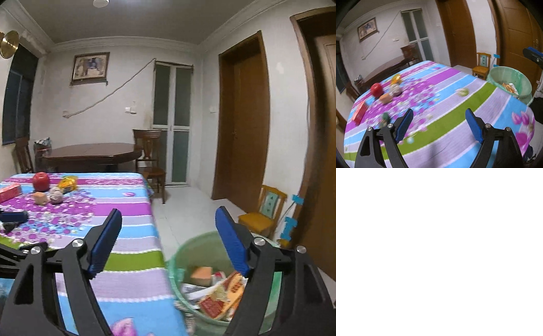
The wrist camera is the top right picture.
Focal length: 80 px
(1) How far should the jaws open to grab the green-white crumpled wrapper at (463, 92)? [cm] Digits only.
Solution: 4.2
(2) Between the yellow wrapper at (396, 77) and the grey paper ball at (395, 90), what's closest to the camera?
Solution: grey paper ball
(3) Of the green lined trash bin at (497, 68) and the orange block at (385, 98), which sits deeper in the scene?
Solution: green lined trash bin
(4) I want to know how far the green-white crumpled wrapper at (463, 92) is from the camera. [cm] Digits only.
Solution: 24.3
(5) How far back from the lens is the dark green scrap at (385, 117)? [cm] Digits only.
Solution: 19.1
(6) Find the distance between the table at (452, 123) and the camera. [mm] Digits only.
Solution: 168
